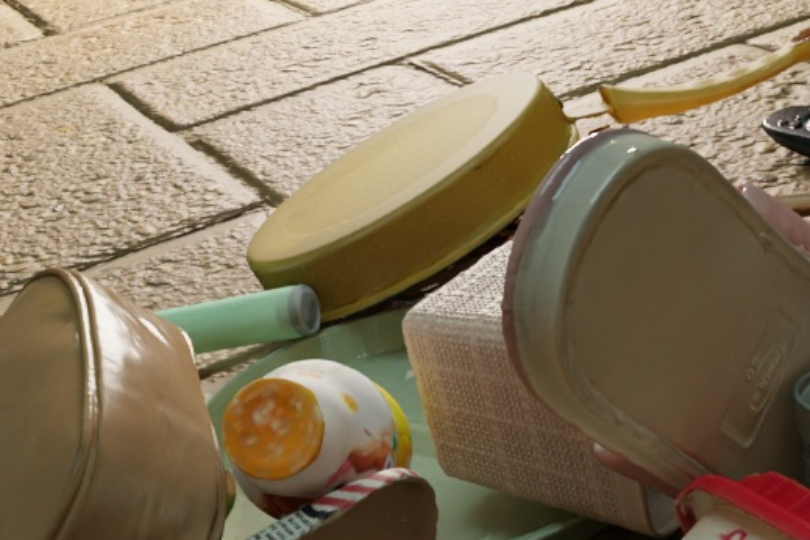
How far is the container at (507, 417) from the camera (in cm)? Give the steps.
Opposite edges: (481, 256), (659, 537)
Actual size ~ 13.2 cm
Size in the image = sqrt((659 - 481)**2 + (537 - 256)**2) = 333 px
Focal length ~ 1430 px
Distance from the camera = focal length * actual size / size in the image = 1430 * 13.2 / 333 = 56.7 cm
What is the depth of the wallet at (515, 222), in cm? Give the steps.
Opposite edges: (598, 125), (466, 261)
Actual size ~ 11.7 cm
Size in the image = sqrt((598 - 466)**2 + (261 - 125)**2) = 190 px
Distance from the camera = focal length * actual size / size in the image = 1430 * 11.7 / 190 = 88.1 cm
